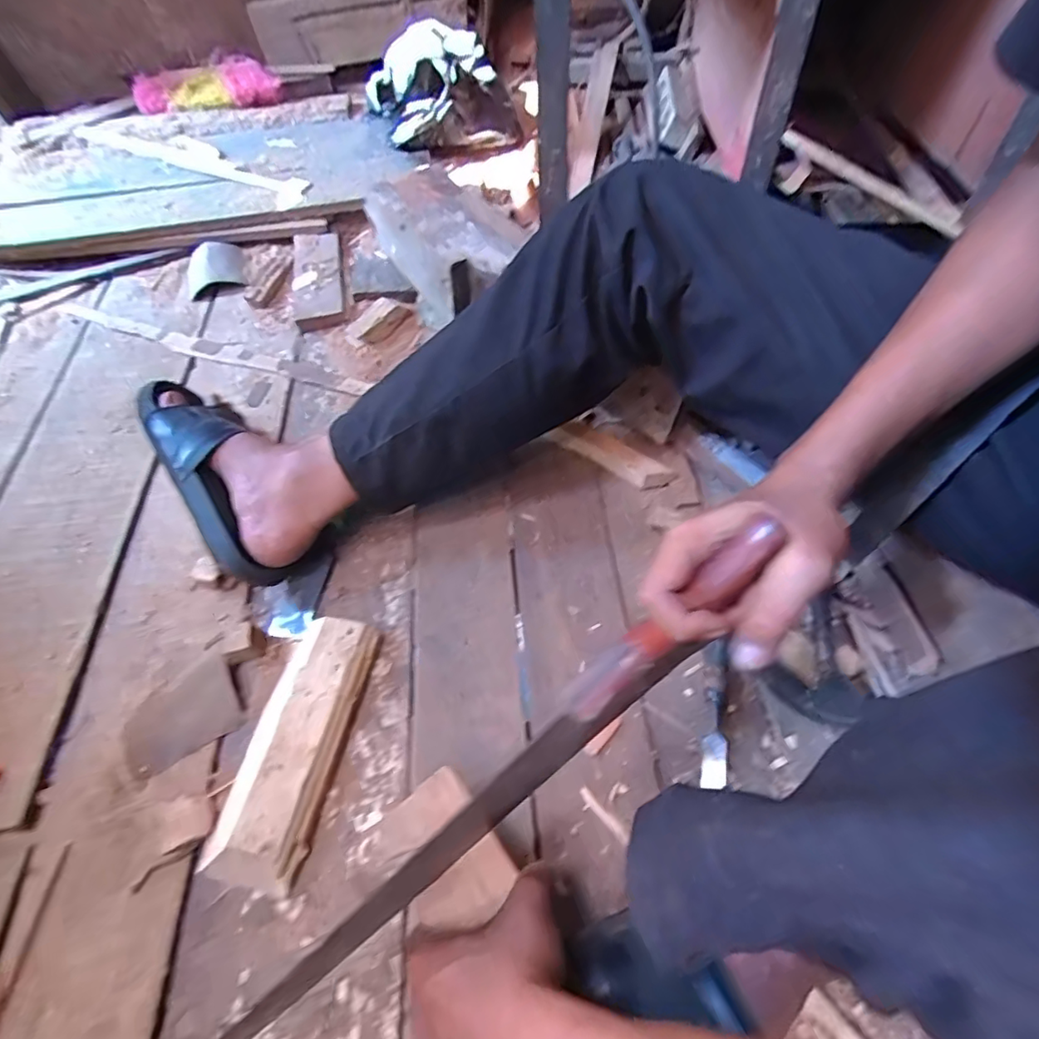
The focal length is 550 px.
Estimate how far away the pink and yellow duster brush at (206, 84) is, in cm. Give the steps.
Opposite edges: (131, 90), (280, 79)
Physical size across the line of sight ≈ 29.9 cm
Size in pixels = √((280 − 131)² + (90 − 79)²) = 149 px
Depth = focal length × physical size ÷ size in pixels = 550 × 29.9 ÷ 149 = 110.4 cm
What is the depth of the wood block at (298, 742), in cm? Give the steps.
Opposite edges: (355, 620), (239, 887)
Physical size across the line of sight ≈ 25.9 cm
Size in pixels = √((355 − 239)² + (887 − 620)²) = 291 px
Depth = focal length × physical size ÷ size in pixels = 550 × 25.9 ÷ 291 = 49.0 cm
